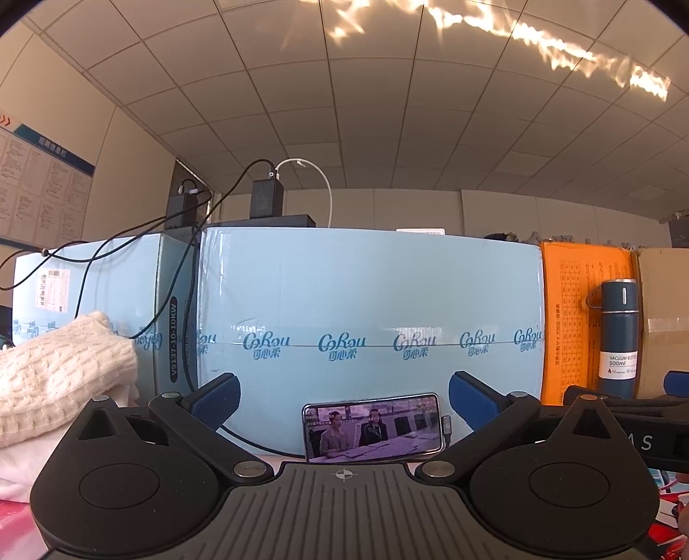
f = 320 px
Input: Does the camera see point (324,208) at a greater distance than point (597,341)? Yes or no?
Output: Yes
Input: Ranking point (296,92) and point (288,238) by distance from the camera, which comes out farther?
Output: Point (296,92)
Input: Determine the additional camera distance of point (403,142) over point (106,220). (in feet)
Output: 3.0 ft
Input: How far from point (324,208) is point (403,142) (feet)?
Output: 5.0 ft
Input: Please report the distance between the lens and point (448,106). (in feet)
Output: 7.5 ft
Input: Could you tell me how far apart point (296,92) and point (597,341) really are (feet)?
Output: 8.6 ft
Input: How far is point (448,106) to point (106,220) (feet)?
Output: 9.9 ft
